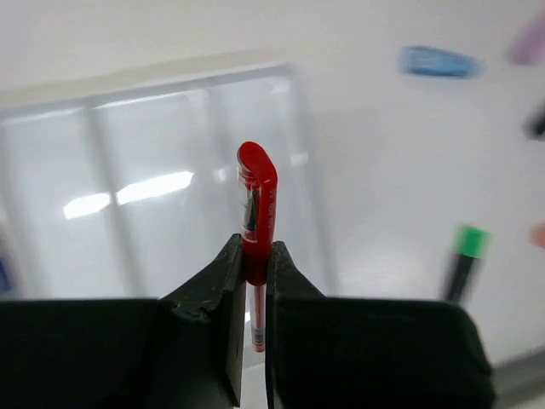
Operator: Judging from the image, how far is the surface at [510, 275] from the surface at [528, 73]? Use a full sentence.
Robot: distance from the surface at [510, 275] to the surface at [528, 73] is roughly 24.6 cm
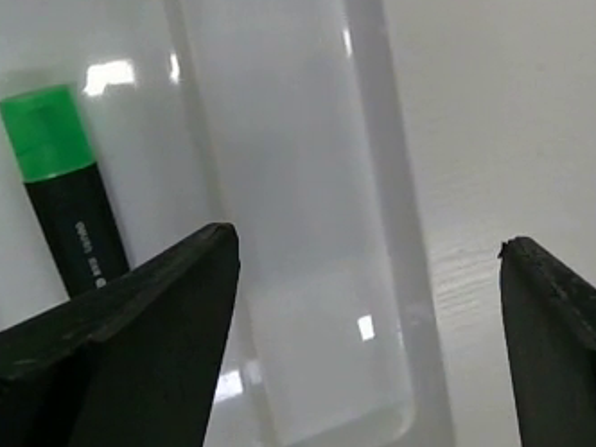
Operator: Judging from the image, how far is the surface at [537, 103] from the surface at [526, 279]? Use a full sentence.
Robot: distance from the surface at [537, 103] to the surface at [526, 279] is roughly 28.2 cm
